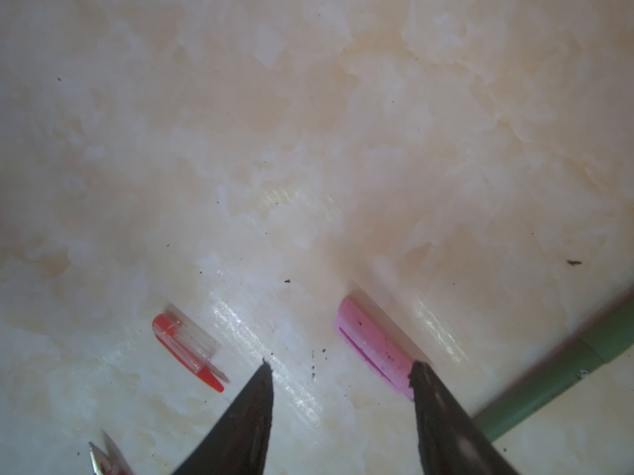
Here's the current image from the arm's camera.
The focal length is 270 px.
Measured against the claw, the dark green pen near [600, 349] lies right.
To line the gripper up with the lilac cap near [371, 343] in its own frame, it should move 2 centimeters right and 2 centimeters down.
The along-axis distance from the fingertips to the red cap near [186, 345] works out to 4 centimeters.
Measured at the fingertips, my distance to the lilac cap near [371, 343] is 4 centimeters.
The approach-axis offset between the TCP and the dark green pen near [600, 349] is 2 centimeters.
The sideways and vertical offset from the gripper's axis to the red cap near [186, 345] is 9 centimeters left and 4 centimeters down.
